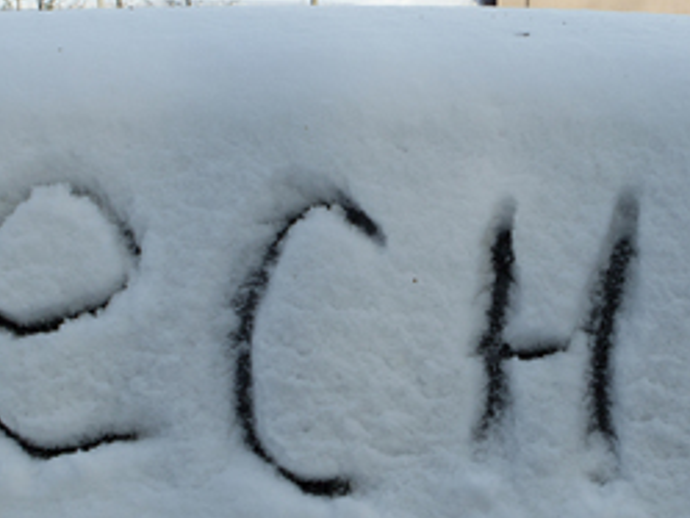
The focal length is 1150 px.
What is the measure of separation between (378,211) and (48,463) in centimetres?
47

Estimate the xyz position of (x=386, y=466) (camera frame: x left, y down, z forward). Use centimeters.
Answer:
(-5, 23, 132)

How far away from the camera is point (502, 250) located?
1.33 m

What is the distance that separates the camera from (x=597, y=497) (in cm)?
128

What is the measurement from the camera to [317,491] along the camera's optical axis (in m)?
1.33

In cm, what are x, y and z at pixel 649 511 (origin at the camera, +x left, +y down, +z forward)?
(-34, 28, 127)

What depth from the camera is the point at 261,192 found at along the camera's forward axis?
4.56ft

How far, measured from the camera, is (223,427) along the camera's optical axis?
1.36 m

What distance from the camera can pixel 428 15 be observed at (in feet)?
5.28

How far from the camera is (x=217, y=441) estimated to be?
4.45 ft

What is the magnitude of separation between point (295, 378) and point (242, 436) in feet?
0.29

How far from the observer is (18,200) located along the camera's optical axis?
1.43 meters

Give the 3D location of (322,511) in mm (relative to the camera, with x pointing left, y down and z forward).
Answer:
(21, 282, 1326)

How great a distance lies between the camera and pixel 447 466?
4.30ft
